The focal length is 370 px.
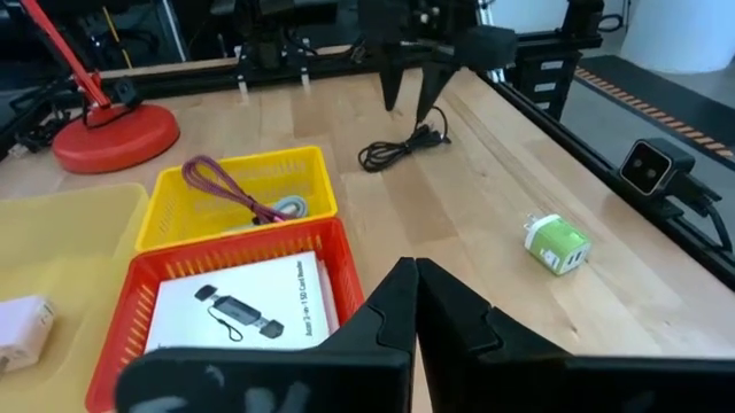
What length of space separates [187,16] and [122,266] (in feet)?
2.675

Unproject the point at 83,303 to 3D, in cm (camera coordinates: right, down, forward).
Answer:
(-23.6, 7.6, 30.1)

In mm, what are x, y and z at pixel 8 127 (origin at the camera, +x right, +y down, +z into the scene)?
(-508, -116, 517)

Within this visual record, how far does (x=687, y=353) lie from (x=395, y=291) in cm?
28.3

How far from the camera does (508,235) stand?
0.347 m

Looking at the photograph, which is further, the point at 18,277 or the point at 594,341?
the point at 18,277

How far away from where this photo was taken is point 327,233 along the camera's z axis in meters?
0.292

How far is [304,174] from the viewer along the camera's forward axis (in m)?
0.384

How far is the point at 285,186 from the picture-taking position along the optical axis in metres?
0.385

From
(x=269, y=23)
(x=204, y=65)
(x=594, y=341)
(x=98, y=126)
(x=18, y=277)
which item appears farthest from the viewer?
(x=204, y=65)

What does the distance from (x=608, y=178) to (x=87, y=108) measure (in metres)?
0.659

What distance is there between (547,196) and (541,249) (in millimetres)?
100

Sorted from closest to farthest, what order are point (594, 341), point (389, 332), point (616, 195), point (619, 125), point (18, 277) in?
point (389, 332) < point (594, 341) < point (18, 277) < point (616, 195) < point (619, 125)

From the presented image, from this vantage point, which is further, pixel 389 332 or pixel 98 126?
pixel 98 126

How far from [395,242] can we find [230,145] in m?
0.287

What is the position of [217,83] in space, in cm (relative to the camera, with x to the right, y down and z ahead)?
(-26.6, -22.1, 64.1)

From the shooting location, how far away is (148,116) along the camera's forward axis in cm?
51.0

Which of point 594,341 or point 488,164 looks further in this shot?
point 488,164

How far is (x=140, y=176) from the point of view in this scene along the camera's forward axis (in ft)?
1.476

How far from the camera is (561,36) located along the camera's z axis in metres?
0.738

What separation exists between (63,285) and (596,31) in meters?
0.919

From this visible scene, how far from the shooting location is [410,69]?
0.696 m

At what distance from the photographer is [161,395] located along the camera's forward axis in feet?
0.121
